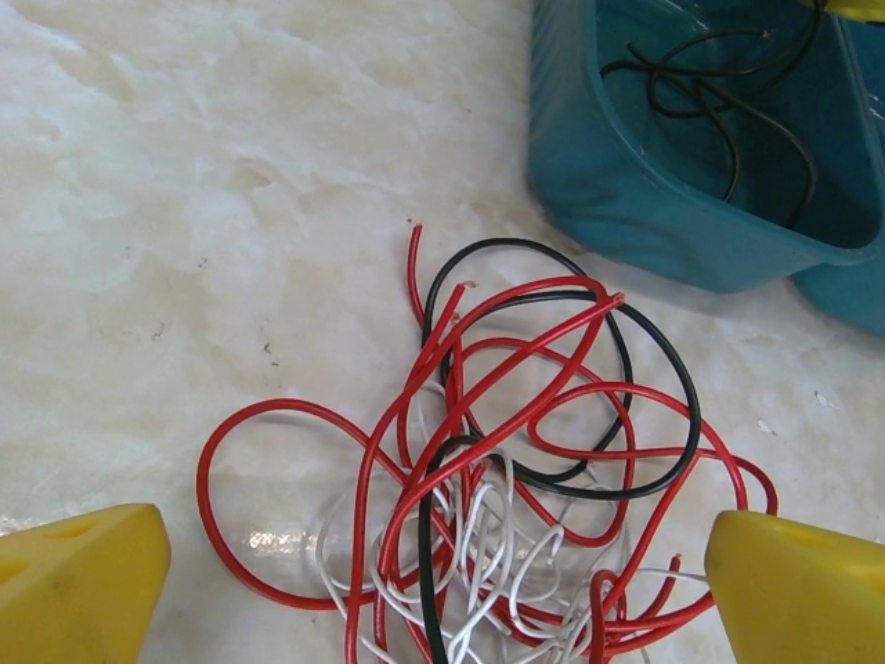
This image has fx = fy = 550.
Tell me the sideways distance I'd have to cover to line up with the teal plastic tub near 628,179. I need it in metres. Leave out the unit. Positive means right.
0.070
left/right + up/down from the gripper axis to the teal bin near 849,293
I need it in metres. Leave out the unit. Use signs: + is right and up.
0.215, -0.031
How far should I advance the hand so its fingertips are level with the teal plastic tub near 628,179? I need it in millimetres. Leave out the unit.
137
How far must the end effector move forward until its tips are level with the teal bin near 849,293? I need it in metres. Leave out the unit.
0.195
